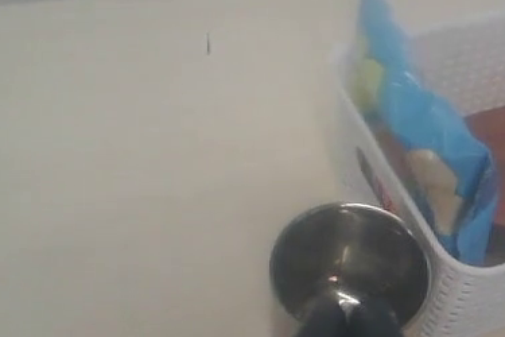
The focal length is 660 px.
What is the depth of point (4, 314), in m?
0.343
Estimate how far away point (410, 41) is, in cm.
36.3
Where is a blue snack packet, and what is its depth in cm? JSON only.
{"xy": [451, 173], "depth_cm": 25.6}
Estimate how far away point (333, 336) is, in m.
0.097
